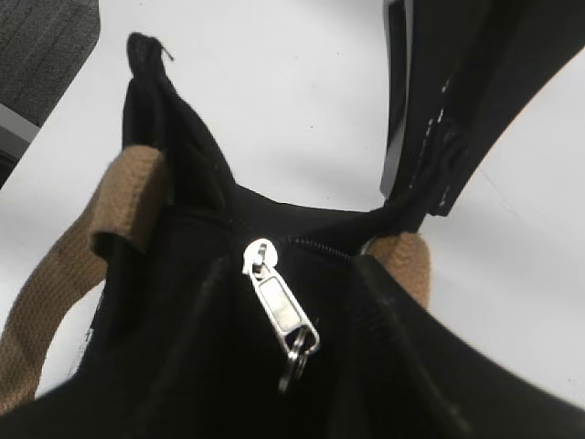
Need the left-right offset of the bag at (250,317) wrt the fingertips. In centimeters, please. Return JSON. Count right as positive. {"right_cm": -1}
